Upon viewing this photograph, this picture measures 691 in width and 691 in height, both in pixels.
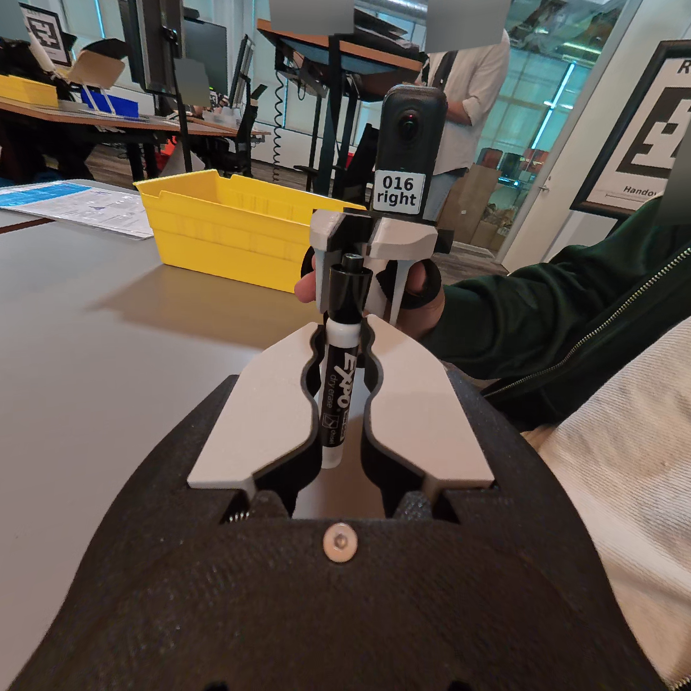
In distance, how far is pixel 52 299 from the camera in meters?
0.303

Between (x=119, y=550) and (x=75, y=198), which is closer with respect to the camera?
(x=119, y=550)

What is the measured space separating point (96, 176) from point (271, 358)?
180.71 inches

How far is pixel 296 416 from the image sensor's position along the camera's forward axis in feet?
0.261

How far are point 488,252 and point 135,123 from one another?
13.485 ft

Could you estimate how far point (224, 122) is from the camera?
138.20 inches

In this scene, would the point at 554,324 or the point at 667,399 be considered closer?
the point at 667,399

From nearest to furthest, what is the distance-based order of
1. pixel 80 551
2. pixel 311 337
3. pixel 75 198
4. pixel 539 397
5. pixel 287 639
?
pixel 287 639 → pixel 311 337 → pixel 80 551 → pixel 539 397 → pixel 75 198

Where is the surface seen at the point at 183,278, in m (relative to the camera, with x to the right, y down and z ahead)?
(-0.220, -0.090, 0.393)

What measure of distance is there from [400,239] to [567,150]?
4.086 m

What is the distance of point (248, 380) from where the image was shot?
3.61 inches

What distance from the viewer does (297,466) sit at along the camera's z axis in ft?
0.230

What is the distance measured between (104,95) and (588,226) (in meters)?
3.796

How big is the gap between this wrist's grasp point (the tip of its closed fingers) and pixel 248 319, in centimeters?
23.4

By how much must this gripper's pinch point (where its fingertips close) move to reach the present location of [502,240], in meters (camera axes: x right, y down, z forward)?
(2.196, -1.461, 3.905)

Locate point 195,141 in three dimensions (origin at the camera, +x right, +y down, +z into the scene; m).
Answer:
(-1.744, -2.376, 3.372)

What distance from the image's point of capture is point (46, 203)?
499mm

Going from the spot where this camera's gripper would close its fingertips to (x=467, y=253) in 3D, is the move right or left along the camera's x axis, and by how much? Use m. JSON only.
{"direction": "right", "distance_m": 1.631}

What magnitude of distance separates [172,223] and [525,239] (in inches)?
153.84

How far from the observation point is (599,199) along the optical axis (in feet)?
2.305

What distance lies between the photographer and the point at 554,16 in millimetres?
3470

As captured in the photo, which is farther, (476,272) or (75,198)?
(476,272)

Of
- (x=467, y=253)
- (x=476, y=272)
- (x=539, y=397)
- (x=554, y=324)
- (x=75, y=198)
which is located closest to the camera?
(x=554, y=324)

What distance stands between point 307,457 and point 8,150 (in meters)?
2.806

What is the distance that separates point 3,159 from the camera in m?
1.728

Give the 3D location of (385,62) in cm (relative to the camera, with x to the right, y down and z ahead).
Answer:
(17.9, -126.5, 129.4)

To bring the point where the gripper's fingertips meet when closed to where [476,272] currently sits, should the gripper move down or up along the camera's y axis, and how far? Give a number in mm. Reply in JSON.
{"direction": "up", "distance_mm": 814}
